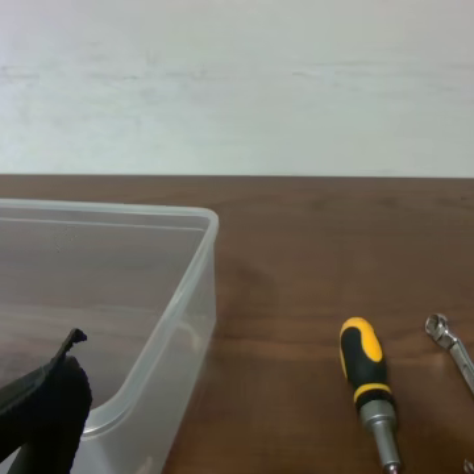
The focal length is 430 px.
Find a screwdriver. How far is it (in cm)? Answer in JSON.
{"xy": [361, 350], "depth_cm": 28.9}
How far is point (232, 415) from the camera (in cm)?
28.0
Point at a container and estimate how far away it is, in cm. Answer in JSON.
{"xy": [0, 271], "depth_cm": 33.7}
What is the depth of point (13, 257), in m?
0.321
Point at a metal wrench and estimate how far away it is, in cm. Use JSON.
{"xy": [437, 328], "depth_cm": 33.9}
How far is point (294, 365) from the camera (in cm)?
31.6
